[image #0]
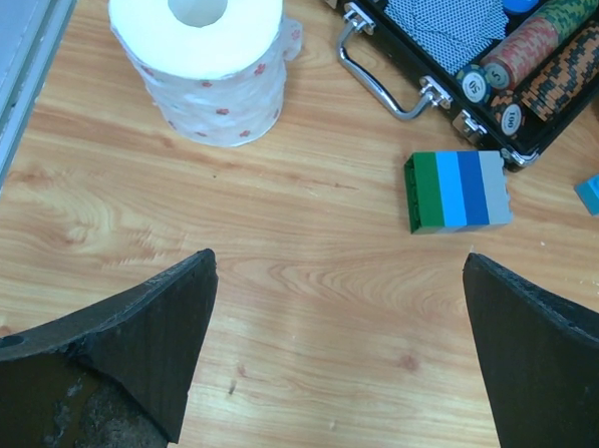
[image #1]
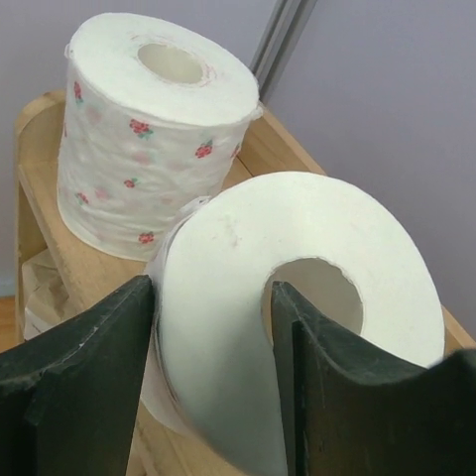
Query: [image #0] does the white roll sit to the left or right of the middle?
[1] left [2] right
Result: 1
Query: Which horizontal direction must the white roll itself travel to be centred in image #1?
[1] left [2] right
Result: 2
